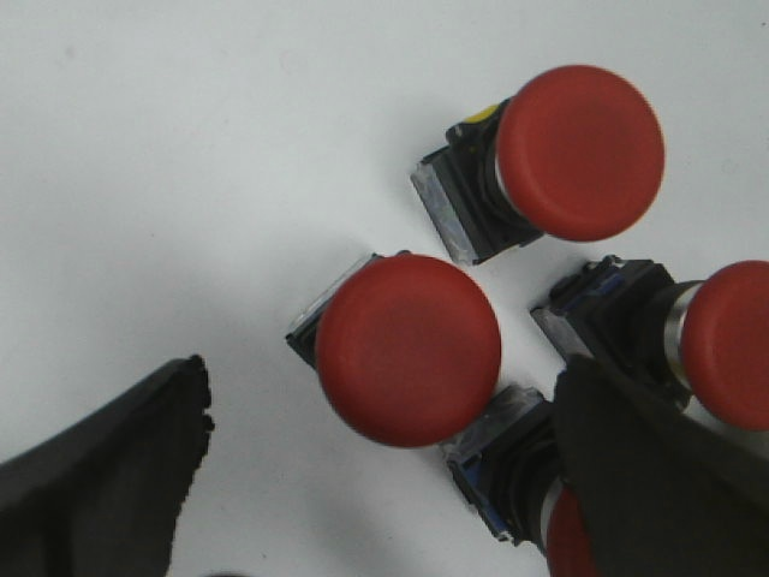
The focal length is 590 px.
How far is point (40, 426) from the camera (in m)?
0.171
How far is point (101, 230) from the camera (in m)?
0.177
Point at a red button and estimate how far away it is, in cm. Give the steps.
Location: (410, 345)
Edges: (408, 255), (408, 446)
Size in the image = 446 - 255 = 191 px
Real size ≈ 3.8 cm
Depth = focal length × real size / size in the image = 590 × 3.8 / 191 = 11.7 cm
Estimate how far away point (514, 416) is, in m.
0.180
